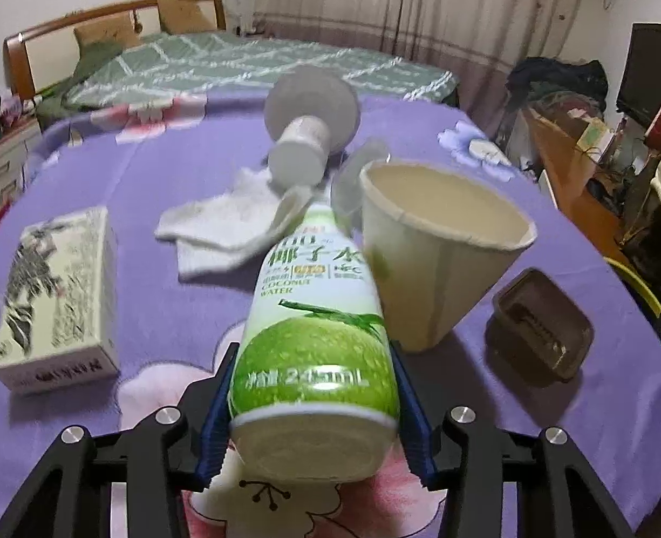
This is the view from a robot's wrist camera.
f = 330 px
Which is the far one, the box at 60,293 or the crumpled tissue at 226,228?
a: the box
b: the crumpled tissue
b

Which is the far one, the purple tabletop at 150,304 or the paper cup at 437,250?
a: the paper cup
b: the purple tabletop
b

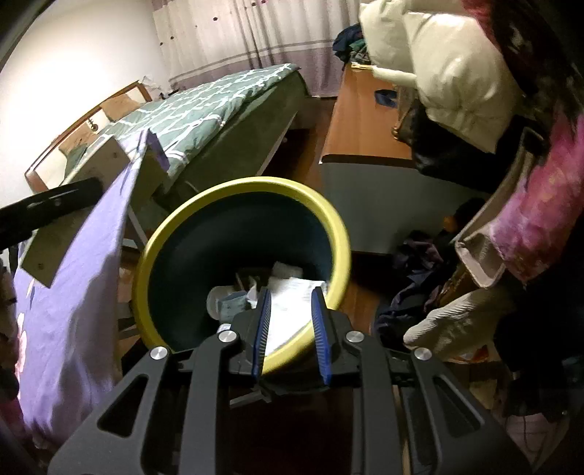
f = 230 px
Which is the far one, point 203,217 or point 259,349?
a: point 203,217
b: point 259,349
a

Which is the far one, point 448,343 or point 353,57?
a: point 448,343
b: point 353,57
b

